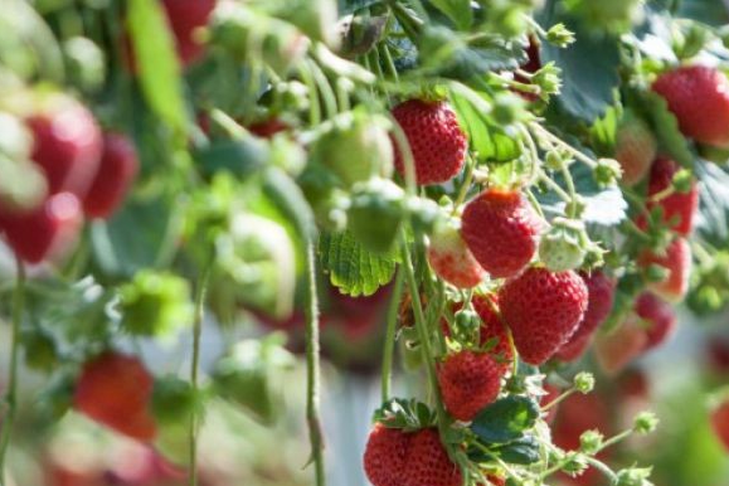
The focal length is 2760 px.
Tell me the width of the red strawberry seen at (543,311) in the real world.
1.2 in.
